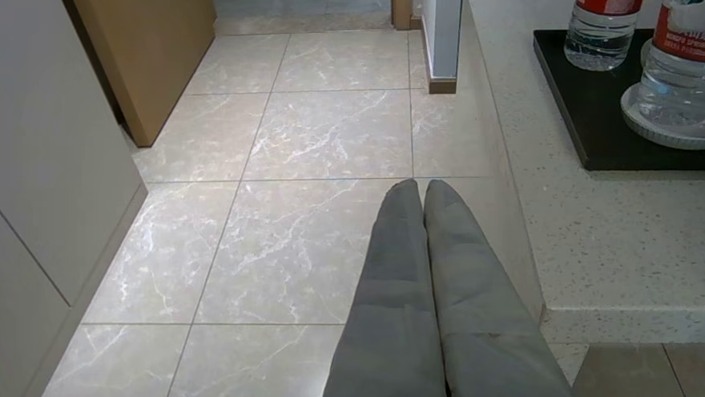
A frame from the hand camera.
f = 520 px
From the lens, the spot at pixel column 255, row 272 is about 1.56 m away.
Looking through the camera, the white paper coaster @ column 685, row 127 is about 0.45 m away.
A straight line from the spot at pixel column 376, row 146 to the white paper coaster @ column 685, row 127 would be 1.60 m long.
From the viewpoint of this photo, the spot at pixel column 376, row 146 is 2.03 m away.
